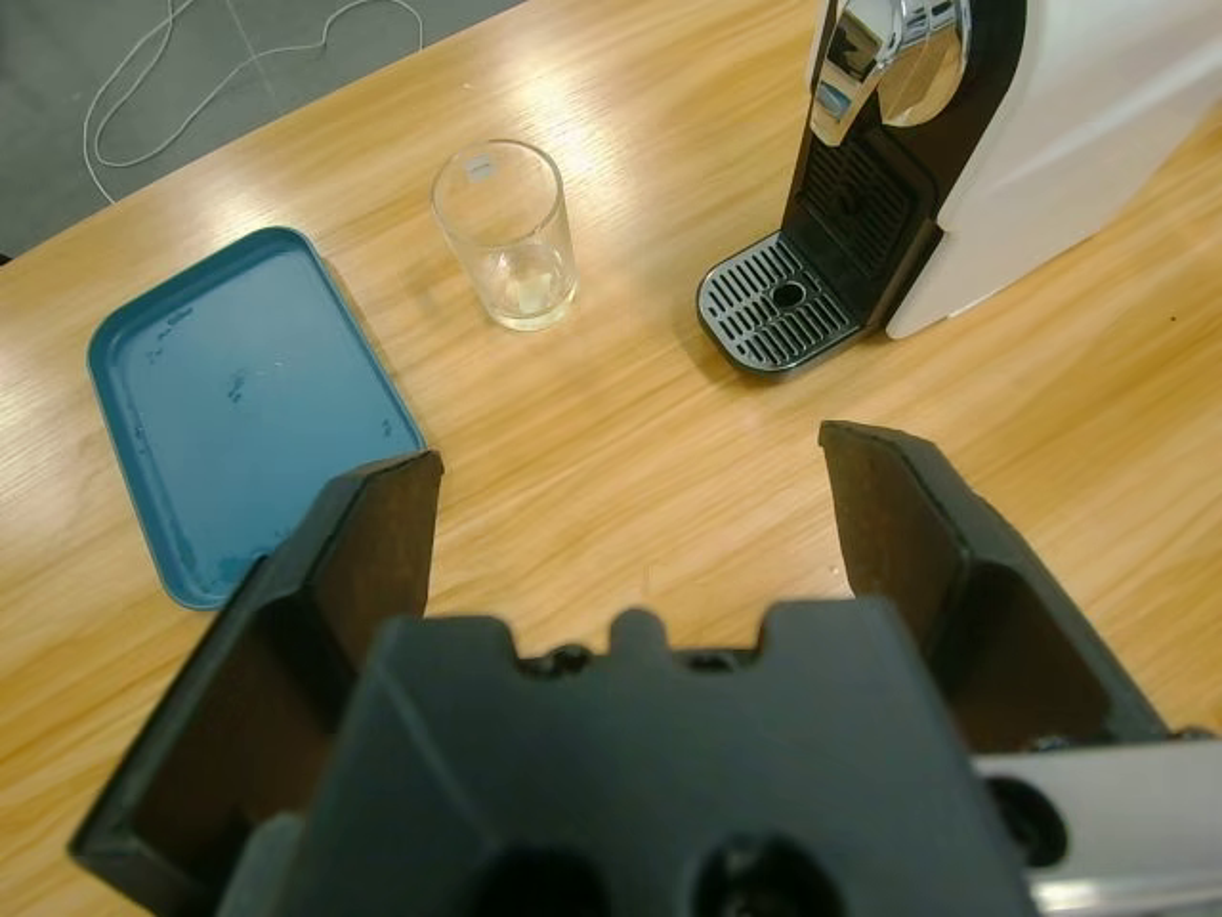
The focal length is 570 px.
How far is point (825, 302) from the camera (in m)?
0.34
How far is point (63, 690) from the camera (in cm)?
32.5
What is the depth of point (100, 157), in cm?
148.7
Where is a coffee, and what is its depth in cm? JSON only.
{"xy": [524, 298], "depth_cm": 34.9}
